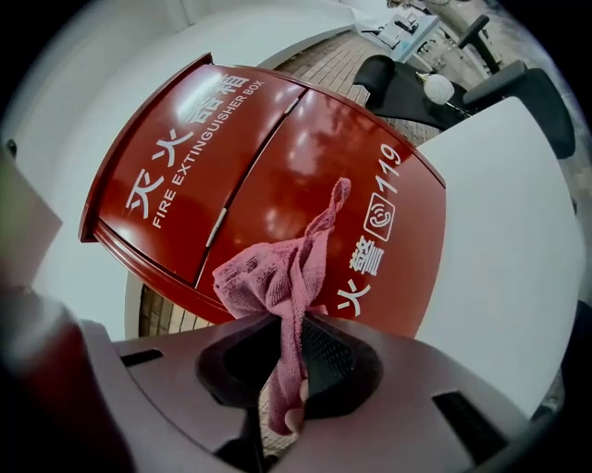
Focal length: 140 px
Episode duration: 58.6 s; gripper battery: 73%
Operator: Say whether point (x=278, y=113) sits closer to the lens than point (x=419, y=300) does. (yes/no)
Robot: yes
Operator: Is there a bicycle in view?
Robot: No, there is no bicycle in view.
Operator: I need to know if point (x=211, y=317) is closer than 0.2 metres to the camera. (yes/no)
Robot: yes
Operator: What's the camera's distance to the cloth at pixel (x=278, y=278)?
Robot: 0.102 metres
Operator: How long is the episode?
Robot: 58.6 s
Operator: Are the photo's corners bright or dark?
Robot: The corners are dark, with black around the round fisheye view.
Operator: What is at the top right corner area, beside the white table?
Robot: It is a black office chair.
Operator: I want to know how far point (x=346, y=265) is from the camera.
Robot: 0.125 metres
